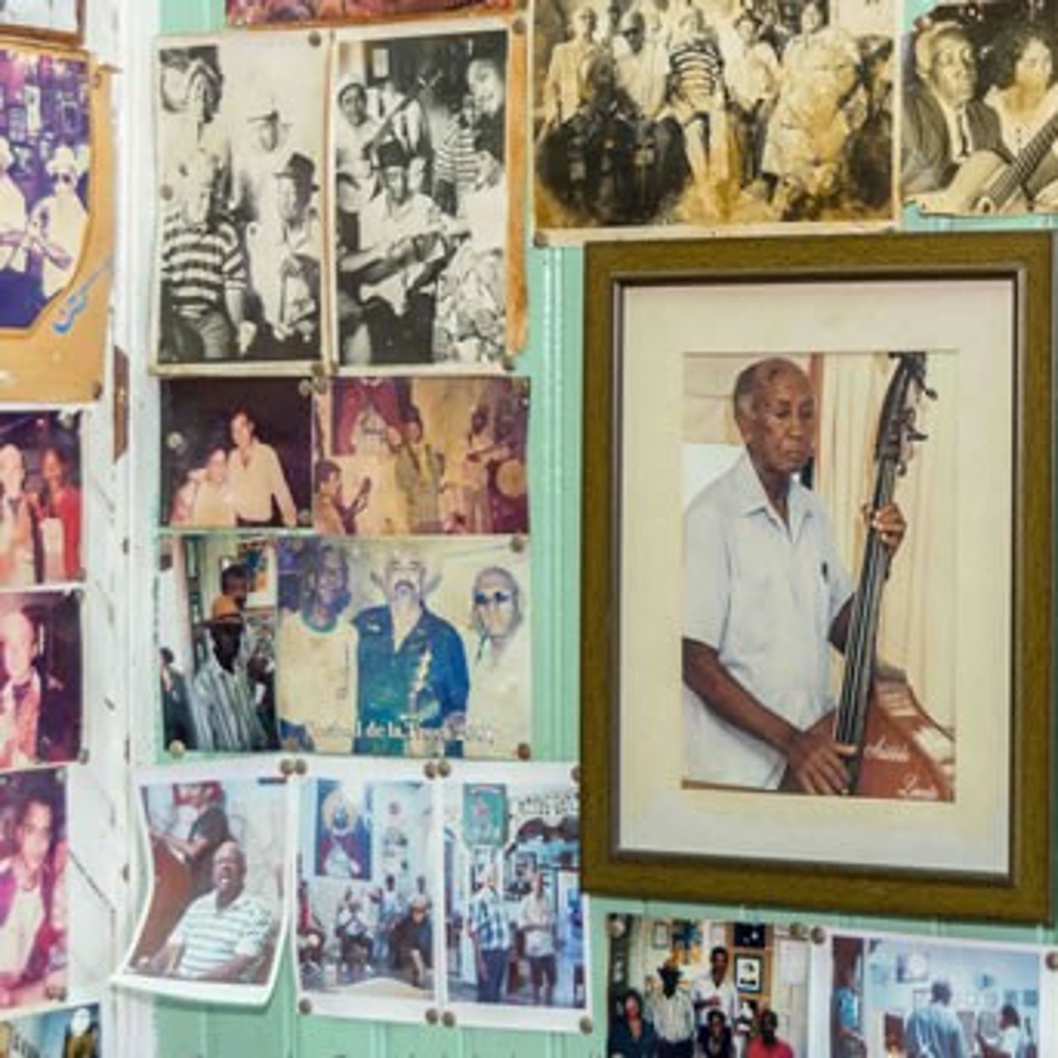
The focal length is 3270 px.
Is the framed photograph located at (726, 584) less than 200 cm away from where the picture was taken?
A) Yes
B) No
A)
